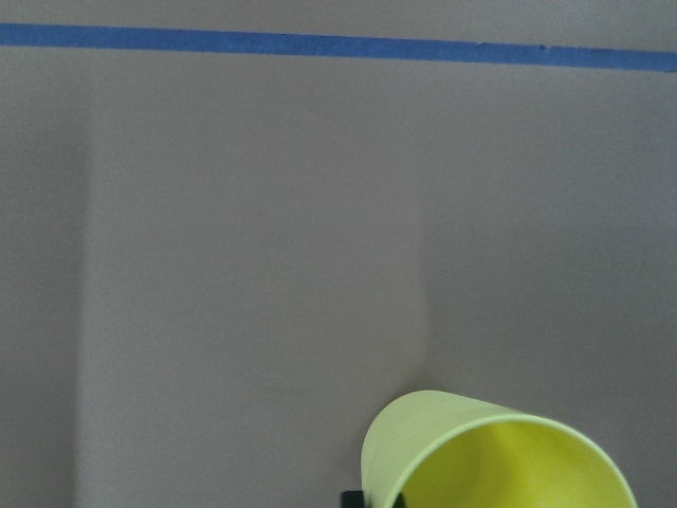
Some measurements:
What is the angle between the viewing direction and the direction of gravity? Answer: 6°
